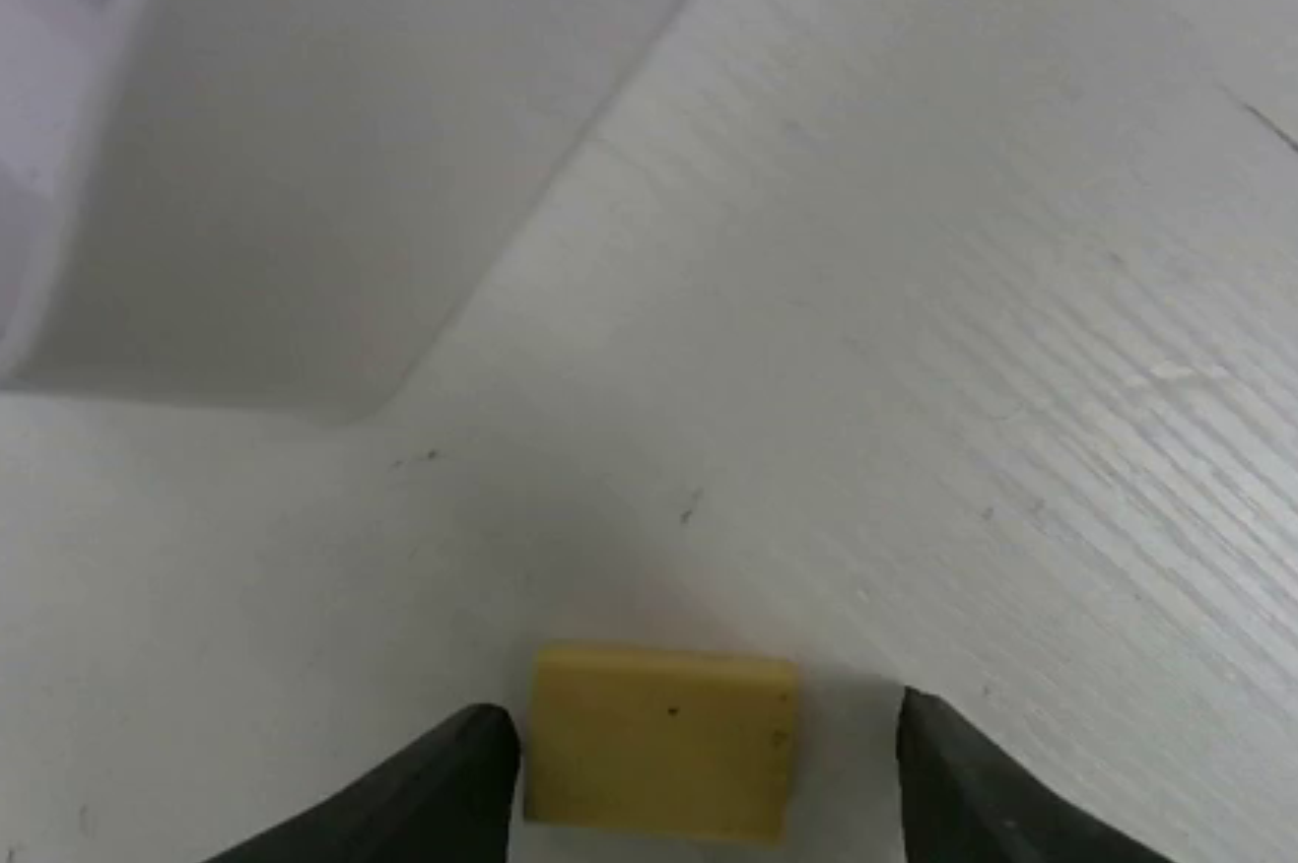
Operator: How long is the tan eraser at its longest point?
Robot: 1.3 inches
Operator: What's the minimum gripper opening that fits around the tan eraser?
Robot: 0.9 inches
